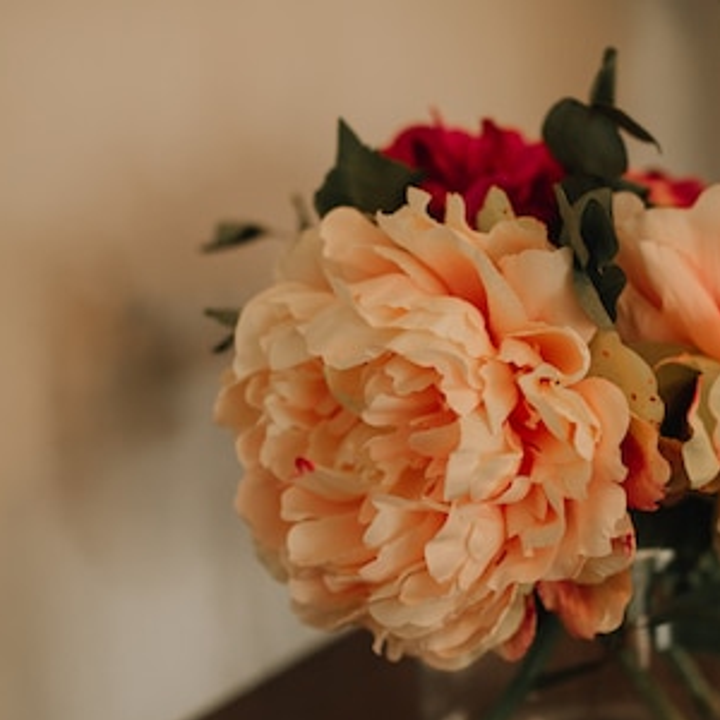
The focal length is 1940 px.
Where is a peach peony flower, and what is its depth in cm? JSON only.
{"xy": [433, 435], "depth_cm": 49.7}
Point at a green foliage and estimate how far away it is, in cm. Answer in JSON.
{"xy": [594, 183], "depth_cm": 54.3}
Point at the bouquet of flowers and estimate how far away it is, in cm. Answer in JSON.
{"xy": [589, 382], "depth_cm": 50.3}
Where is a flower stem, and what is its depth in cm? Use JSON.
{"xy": [505, 704], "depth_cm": 60.8}
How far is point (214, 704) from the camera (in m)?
0.71
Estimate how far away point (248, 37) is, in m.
0.68
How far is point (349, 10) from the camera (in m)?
0.73
